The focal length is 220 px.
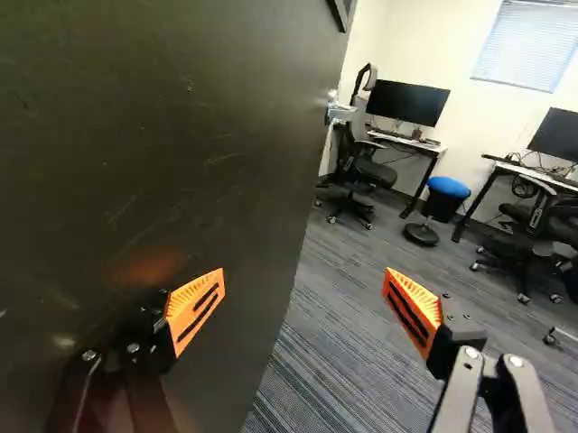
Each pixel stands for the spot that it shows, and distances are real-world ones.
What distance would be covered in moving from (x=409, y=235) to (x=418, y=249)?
0.21 m

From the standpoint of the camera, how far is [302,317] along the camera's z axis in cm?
116.0

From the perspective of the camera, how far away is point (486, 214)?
240.4 cm

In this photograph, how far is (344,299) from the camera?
1311mm

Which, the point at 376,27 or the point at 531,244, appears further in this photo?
the point at 376,27

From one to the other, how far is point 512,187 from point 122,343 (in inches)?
115.76

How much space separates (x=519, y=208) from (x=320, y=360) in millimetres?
1874

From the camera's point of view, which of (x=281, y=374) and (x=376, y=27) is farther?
(x=376, y=27)

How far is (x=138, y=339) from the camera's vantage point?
10.4cm

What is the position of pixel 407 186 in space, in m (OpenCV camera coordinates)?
(1.470, -0.523, 2.841)

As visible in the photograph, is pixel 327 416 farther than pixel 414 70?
No

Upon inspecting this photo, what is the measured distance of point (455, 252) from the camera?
198.0cm

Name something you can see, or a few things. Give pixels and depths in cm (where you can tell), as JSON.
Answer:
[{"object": "dark door", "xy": [172, 126]}, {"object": "metal handle", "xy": [340, 109]}, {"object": "blue-topped stool", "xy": [447, 188], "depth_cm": 170.8}]

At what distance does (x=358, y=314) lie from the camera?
4.057 ft

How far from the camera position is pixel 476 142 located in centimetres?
226.8

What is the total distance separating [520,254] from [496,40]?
78.89 inches

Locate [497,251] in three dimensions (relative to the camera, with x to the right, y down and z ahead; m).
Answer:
(1.854, 0.237, 1.958)

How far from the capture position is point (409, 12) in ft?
7.41
